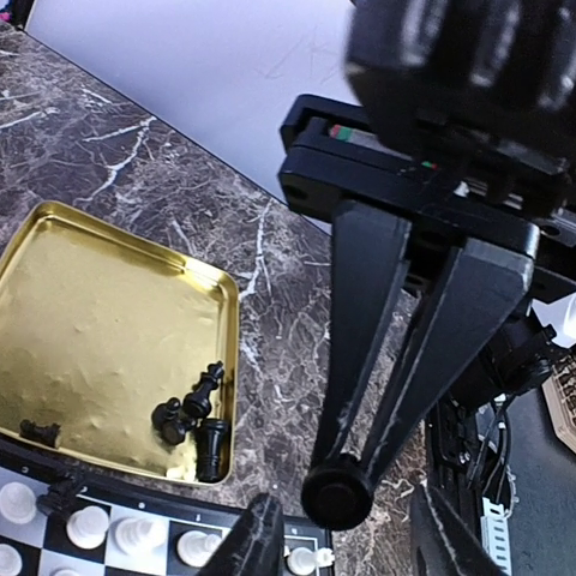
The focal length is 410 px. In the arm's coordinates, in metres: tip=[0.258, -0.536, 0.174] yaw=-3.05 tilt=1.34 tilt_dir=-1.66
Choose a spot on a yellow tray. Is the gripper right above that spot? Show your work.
Yellow tray: pixel (96, 324)
Where the gripper would land: (343, 509)
Gap right in the image ≈ -0.085 m
Gap up in the image ≈ 0.131 m
Image right, in the arm's axes = (cos(yaw), sin(yaw)) = (cos(-3.05), sin(-3.05)) = (-0.996, -0.091)
Image up, in the arm's axes = (-sin(yaw), cos(yaw)) = (0.091, -0.996)
Move = gap right × image right + gap up × image up = -0.085 × (-0.996, -0.091) + 0.131 × (0.091, -0.996) = (0.097, -0.123) m
Goal = tip + move = (0.258, -0.536) + (0.097, -0.123) = (0.355, -0.659) m
Length of the move = √(0.097² + (-0.123)²) = 0.157 m
Lined up (within 0.02 m)? 0.157 ≥ 0.02, so no
